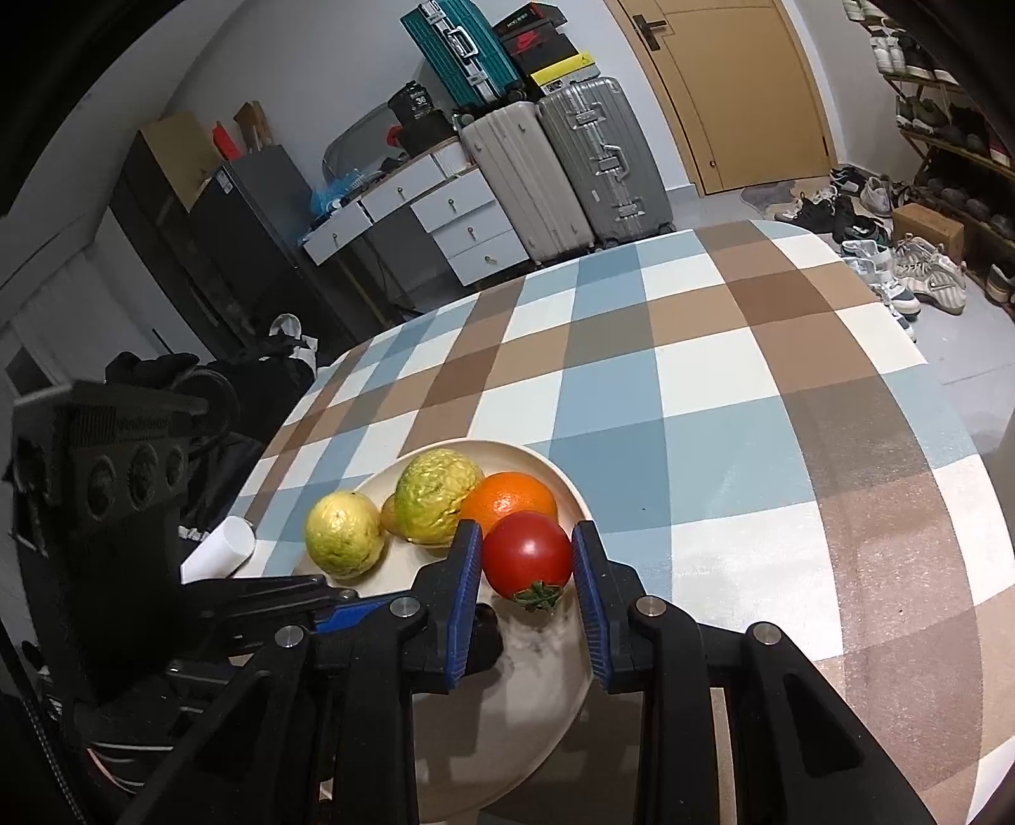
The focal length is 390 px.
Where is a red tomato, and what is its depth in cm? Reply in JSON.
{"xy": [526, 554], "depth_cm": 11.8}
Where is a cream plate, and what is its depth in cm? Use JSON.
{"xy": [481, 737], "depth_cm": 12.1}
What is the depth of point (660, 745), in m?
0.045
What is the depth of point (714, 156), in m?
1.437
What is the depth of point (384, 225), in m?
1.908
